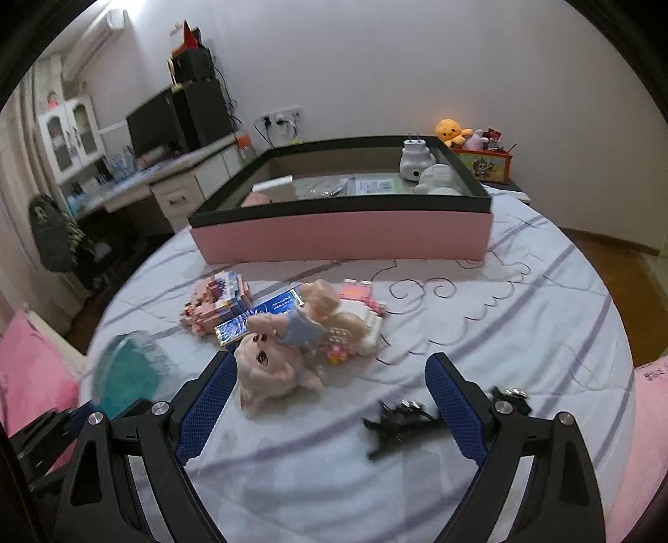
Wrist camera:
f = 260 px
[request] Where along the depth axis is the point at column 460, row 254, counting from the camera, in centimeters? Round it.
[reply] About 19 cm from the camera.
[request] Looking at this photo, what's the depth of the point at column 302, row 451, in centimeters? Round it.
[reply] 11 cm, roughly.
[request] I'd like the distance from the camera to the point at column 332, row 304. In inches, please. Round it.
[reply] Roughly 5 in from the viewpoint.
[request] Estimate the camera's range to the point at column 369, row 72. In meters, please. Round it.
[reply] Its depth is about 0.90 m.
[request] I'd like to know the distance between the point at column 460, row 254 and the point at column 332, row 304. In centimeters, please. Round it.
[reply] approx 13 cm
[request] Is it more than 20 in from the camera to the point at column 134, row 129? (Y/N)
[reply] Y
